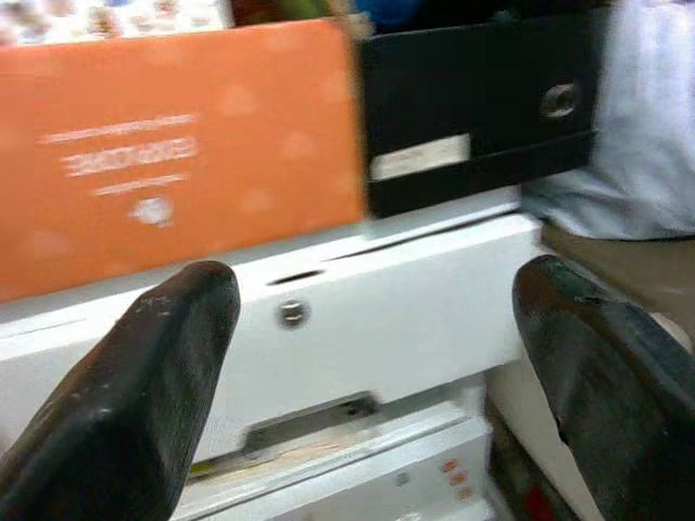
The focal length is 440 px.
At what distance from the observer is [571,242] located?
385mm

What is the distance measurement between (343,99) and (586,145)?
211 millimetres

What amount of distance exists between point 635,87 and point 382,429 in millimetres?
388

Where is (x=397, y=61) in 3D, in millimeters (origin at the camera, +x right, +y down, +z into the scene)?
(30, -124, 273)

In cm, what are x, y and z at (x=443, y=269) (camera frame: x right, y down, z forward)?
(7.4, 0.6, 35.1)

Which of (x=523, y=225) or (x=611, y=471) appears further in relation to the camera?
(x=523, y=225)

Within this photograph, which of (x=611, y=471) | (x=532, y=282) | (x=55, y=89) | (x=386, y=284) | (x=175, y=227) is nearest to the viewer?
(x=611, y=471)

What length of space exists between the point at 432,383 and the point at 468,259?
0.441ft

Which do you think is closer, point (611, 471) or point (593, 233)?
point (611, 471)

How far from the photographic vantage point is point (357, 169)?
0.988ft

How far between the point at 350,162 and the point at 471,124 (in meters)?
0.091

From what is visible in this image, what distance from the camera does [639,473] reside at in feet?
0.202

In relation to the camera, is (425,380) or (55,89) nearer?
(55,89)

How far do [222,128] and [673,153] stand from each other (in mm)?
338

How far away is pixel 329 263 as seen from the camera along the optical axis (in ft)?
1.087

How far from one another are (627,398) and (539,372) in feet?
0.094

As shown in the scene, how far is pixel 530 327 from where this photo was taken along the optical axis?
9.2 cm

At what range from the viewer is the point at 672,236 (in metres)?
0.371

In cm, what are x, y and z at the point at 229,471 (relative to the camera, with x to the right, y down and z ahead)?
(-11.6, 20.3, 42.6)

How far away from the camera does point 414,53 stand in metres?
0.273

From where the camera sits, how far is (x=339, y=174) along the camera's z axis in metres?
0.299

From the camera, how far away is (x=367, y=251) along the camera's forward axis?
34.7 centimetres

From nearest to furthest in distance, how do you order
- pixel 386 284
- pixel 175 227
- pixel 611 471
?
pixel 611 471
pixel 175 227
pixel 386 284
